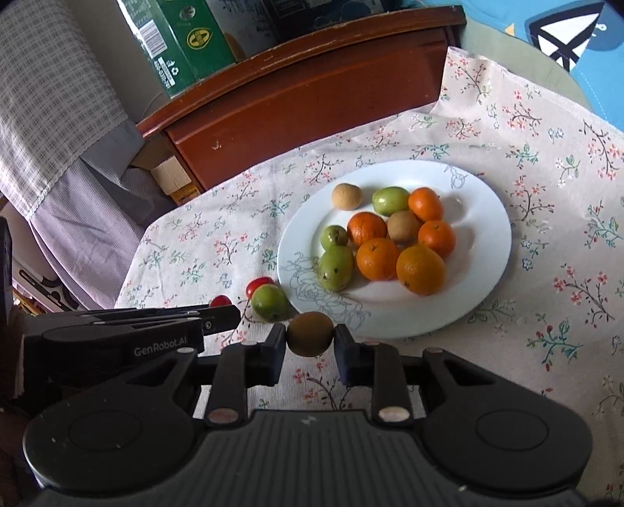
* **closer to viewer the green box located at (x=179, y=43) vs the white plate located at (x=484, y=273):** The white plate.
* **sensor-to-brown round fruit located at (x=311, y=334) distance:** 14 cm.
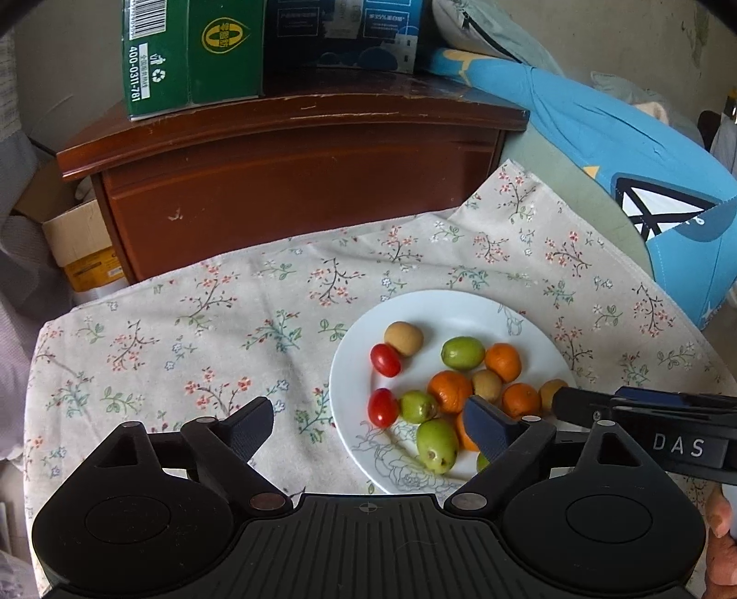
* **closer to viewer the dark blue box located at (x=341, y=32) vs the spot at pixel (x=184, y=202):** The spot at pixel (x=184, y=202).
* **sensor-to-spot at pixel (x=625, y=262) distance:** 28 cm.
